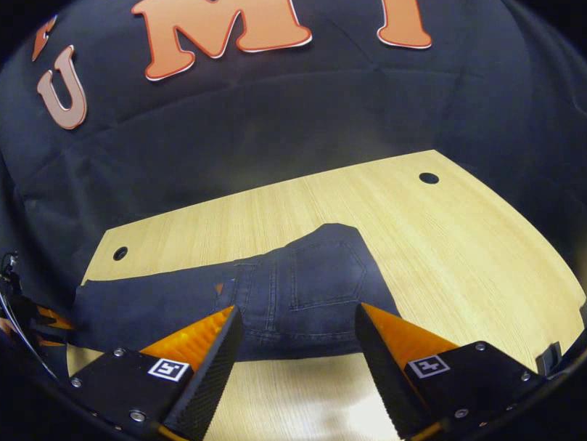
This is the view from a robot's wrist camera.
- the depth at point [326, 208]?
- Maybe 50.0cm.
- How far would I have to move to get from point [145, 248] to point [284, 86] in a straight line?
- About 55.1cm, straight-line.
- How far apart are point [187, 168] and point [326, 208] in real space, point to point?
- Looks like 35.8cm.
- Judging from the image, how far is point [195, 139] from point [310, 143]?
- Just about 27.3cm.
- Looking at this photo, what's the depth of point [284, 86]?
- 40.8cm from the camera.
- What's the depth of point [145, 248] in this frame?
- 51.4cm from the camera.
